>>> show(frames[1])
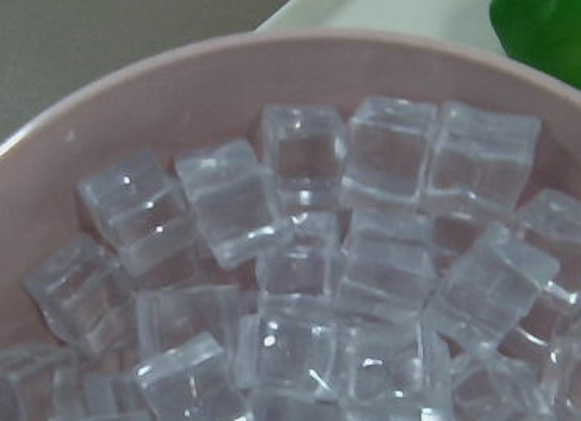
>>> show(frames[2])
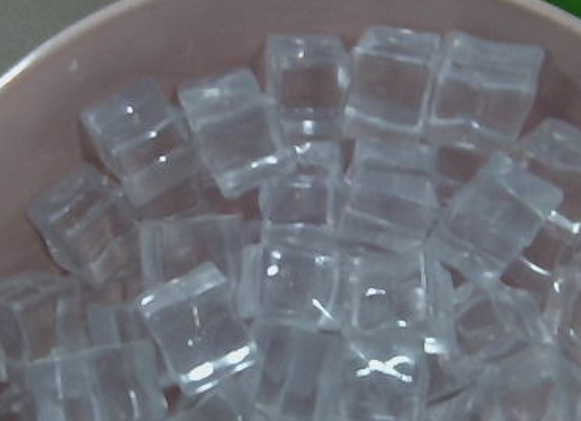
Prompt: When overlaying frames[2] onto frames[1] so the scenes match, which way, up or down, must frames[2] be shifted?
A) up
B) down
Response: B

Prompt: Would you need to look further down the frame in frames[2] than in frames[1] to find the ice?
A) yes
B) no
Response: B

